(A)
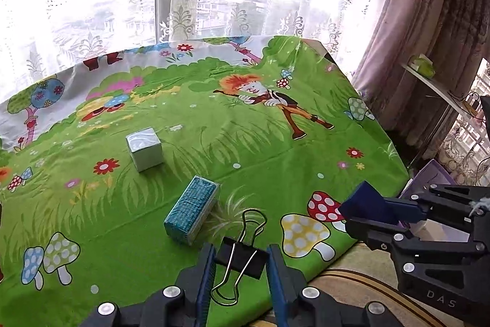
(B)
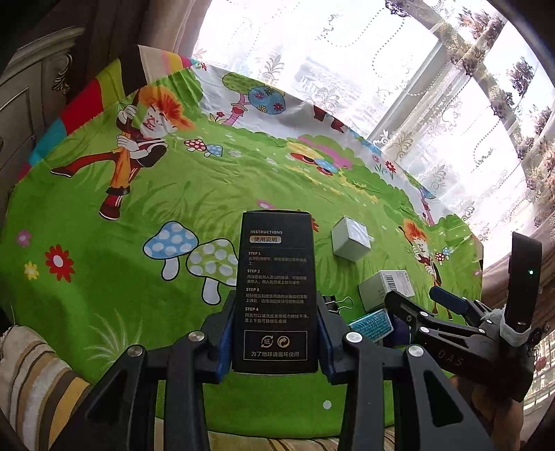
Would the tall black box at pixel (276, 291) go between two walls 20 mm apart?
Nope.
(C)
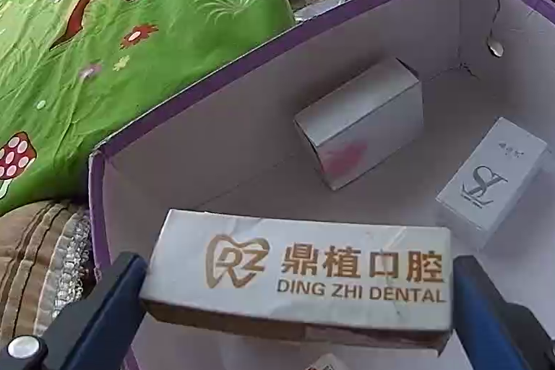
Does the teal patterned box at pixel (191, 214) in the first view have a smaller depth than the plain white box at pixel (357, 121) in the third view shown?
Yep.
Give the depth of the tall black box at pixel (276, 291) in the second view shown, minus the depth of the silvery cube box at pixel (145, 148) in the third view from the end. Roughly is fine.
-160 mm.
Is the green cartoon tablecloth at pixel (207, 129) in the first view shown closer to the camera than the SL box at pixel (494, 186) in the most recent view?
Nope.
